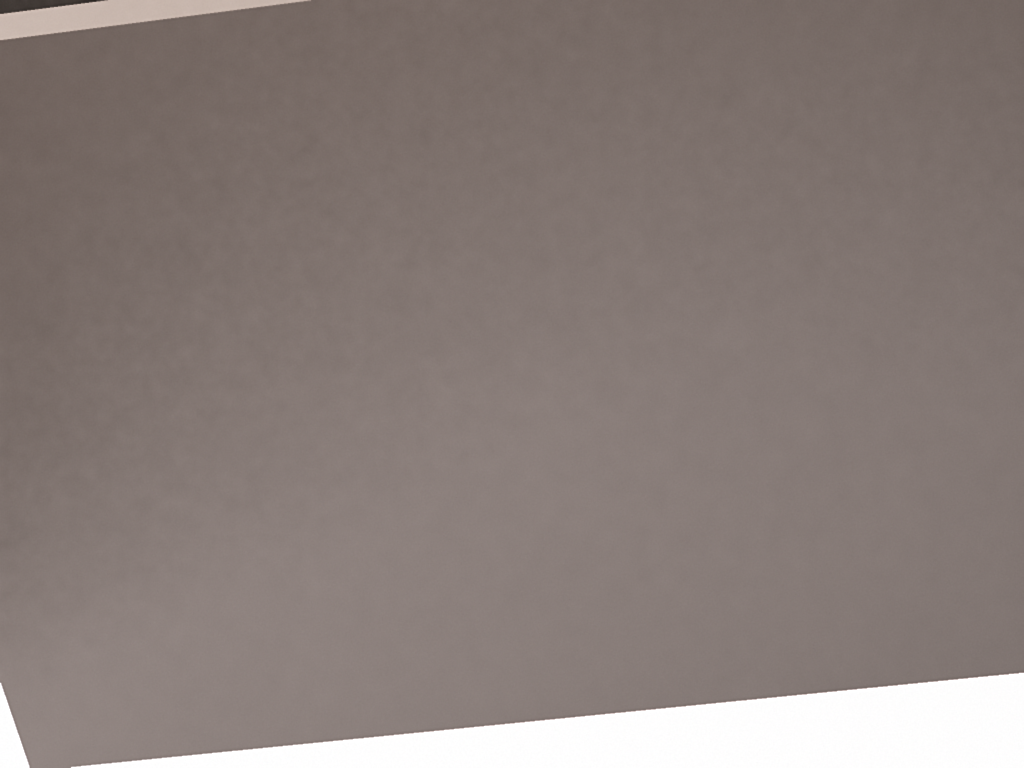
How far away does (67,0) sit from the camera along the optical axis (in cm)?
36.0

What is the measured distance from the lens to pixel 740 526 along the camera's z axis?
11.78 inches

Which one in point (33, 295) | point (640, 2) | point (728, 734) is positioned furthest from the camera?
point (728, 734)

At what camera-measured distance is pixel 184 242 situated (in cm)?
27.6

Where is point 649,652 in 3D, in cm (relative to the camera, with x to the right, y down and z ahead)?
(2.1, 4.1, 31.2)

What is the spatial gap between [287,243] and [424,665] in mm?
74

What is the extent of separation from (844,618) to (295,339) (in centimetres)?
9.3

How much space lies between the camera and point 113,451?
0.29 meters

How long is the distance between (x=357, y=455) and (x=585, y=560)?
37 mm

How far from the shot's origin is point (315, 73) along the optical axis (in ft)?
0.86

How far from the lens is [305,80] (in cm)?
26.4

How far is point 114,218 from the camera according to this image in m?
0.27

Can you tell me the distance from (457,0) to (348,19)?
14 millimetres

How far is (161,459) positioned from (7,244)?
0.127 feet

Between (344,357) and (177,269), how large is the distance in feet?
0.09

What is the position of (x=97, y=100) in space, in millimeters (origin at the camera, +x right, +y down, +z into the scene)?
(-53, -36, 266)

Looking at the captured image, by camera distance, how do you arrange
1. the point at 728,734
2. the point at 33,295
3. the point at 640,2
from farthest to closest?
the point at 728,734, the point at 33,295, the point at 640,2

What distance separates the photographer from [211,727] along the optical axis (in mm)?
320

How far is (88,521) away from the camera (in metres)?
0.30

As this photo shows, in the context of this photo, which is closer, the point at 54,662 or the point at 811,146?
the point at 811,146

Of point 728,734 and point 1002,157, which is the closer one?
point 1002,157

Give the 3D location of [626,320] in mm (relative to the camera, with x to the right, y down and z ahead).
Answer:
(16, -9, 282)
